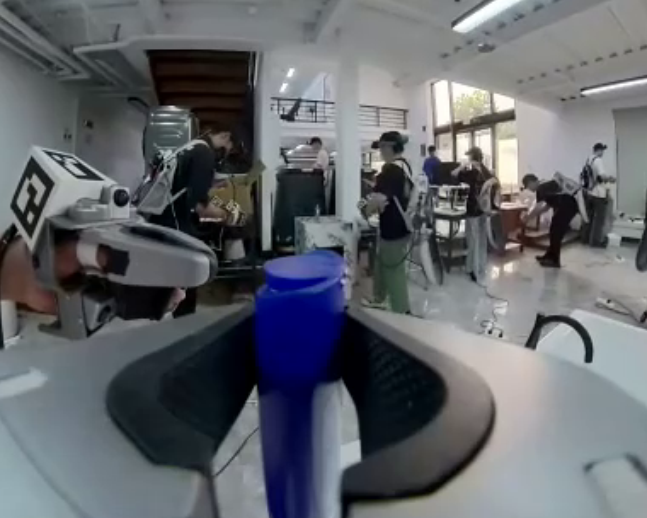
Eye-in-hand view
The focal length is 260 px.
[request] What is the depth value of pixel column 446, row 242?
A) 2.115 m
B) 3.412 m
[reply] B
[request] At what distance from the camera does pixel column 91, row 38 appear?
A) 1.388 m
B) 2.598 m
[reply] A
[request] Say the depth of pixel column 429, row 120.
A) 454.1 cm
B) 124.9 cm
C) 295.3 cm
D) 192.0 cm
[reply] A
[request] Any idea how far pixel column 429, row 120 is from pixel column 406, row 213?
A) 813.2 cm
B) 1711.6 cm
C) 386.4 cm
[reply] C
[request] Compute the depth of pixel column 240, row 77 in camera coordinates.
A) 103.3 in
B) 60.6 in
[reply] A
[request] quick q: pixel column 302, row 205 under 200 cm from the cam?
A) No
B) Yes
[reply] A
